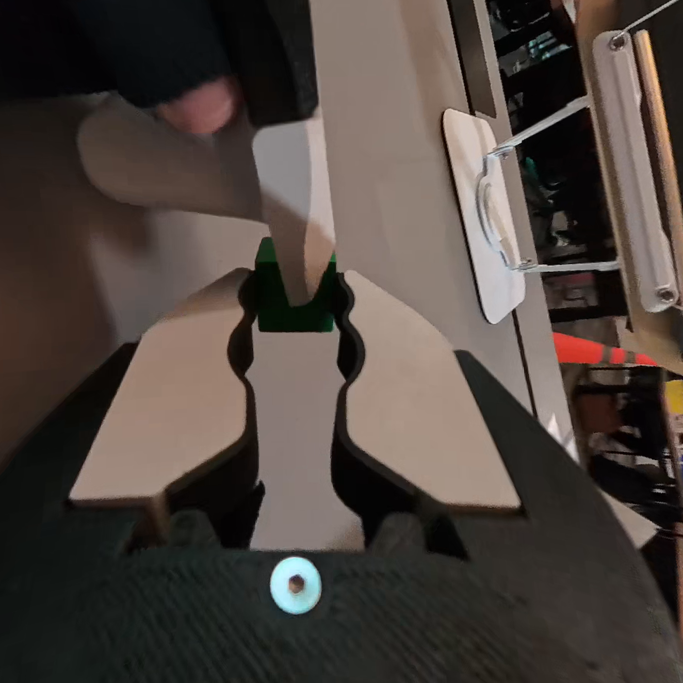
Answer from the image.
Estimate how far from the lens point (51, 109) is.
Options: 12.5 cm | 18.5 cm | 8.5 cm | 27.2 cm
12.5 cm
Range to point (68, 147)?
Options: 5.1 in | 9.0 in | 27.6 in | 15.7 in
5.1 in
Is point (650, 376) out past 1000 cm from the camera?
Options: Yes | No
No
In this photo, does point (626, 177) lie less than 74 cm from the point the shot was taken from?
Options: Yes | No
Yes
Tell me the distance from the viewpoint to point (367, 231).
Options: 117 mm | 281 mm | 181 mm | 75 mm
281 mm
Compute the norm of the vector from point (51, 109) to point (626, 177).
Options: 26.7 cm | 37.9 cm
37.9 cm
